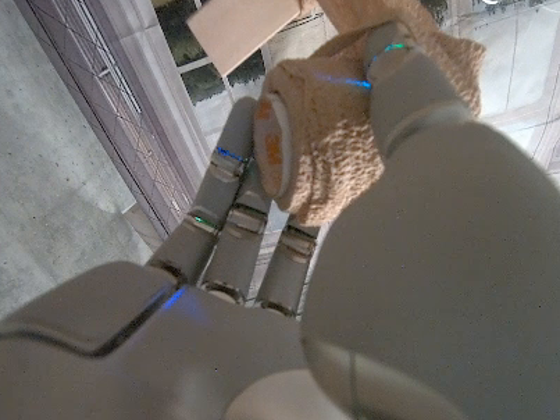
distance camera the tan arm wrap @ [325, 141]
9.8 centimetres
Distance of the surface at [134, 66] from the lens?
62.3 centimetres
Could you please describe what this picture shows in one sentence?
A grey robotic hand with small blue and green lights is holding a roll of tan, textured fabric that looks like a bandage, with a concrete-like grey surface and window-like panes in the background.
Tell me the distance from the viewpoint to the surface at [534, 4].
55.9 centimetres
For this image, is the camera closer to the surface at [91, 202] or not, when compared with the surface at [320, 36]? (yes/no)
no
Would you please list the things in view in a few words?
Robotic hand, tan fabric roll, flat tan piece, grey surface, window-like panes.
